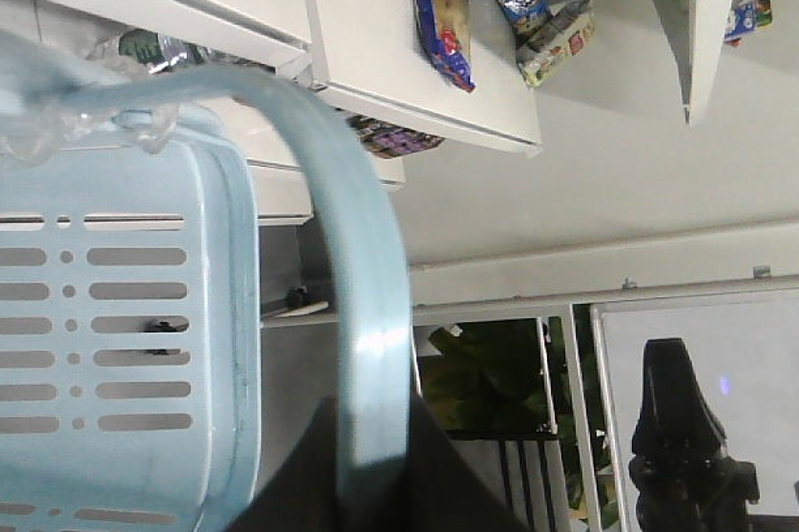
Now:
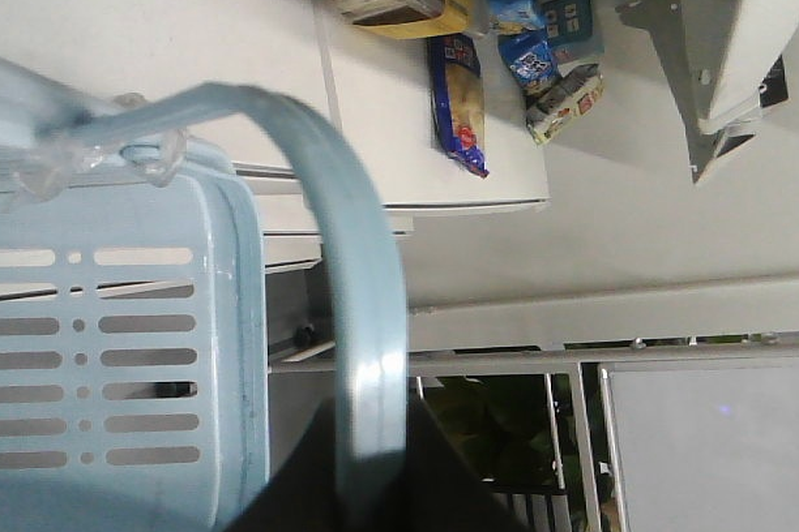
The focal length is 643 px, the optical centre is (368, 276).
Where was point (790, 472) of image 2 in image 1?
[785, 409]
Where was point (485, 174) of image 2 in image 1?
[471, 88]
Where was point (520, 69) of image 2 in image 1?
[509, 3]
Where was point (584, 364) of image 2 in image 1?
[576, 306]
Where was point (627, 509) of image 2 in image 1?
[620, 453]
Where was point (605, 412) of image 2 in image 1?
[597, 355]
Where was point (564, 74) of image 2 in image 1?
[555, 13]
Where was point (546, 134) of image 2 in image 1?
[537, 75]
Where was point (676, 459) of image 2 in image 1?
hidden
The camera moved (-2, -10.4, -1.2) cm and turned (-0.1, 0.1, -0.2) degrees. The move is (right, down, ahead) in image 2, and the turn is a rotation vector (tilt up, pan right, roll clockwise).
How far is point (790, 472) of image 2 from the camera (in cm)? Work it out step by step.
In image 1: (785, 409)
Lens distortion: small
With the camera's turn undone = (785, 409) rotated by (0.1, -0.1, 0.2) degrees = (783, 409)
Parallax in y = 409 − 472 = -63 px
Pixels from centre = 409 − 276 = 133 px
Depth = (focal length × move down − pixels from centre × move ahead) / parallax = (643 × (-10.4) − 133 × (-1.2)) / (-63) = (-6687.2 − (-159.6)) / (-63) = -6527.6 / (-63) = 103.6 cm
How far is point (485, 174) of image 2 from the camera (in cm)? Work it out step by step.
In image 1: (471, 88)
Lens distortion: small
With the camera's turn undone = (471, 88) rotated by (0.1, -0.1, 0.2) degrees = (471, 87)
Parallax in y = 87 − 174 = -87 px
Pixels from centre = 87 − 276 = -189 px
Depth = (focal length × move down − pixels from centre × move ahead) / parallax = (643 × (-10.4) − (-189) × (-1.2)) / (-87) = (-6687.2 − 226.8) / (-87) = -6914 / (-87) = 79.5 cm
